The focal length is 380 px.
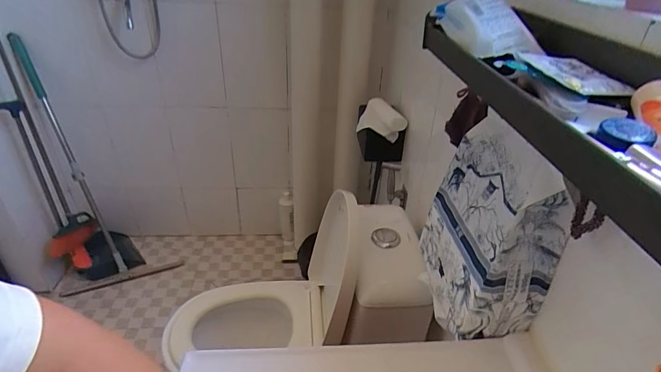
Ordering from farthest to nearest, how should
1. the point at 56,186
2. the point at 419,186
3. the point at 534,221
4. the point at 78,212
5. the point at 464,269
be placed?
the point at 78,212 > the point at 56,186 > the point at 419,186 > the point at 464,269 > the point at 534,221

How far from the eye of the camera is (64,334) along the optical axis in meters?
0.283

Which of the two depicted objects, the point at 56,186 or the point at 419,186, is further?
the point at 56,186

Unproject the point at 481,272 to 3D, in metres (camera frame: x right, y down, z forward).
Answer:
(0.197, 0.113, 0.500)

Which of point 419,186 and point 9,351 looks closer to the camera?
point 9,351

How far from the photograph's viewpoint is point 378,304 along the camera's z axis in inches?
31.77

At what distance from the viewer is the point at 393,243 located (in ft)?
2.965

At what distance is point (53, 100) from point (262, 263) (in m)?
1.138

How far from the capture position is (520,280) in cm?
49.9

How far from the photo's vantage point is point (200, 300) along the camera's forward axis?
115.7 cm

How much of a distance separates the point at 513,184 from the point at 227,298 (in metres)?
0.944

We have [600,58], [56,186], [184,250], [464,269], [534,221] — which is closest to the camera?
[600,58]

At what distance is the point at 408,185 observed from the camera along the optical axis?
1.180 m

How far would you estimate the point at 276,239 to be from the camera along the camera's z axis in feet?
6.355

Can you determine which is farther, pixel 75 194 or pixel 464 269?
pixel 75 194

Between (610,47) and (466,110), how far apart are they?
0.856ft

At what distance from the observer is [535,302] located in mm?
512

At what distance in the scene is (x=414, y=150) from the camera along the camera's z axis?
3.604ft

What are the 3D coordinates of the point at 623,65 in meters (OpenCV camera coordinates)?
(0.313, -0.129, 0.411)

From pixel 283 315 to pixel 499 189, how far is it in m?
0.836

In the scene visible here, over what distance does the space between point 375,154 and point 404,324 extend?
583mm

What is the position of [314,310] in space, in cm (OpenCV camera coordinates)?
(-4.7, 36.9, 113.7)

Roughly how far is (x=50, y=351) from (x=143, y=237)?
1821 millimetres
